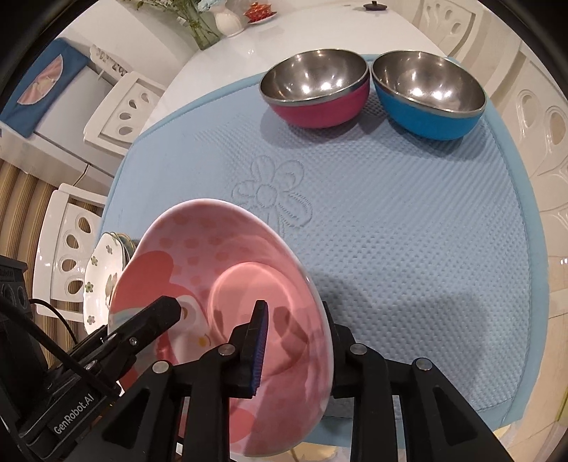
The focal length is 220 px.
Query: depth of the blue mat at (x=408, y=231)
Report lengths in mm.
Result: 161
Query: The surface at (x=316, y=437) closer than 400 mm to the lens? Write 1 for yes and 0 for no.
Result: 1
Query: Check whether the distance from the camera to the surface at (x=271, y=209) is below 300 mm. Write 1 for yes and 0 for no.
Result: 1
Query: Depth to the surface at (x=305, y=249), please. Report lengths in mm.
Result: 191
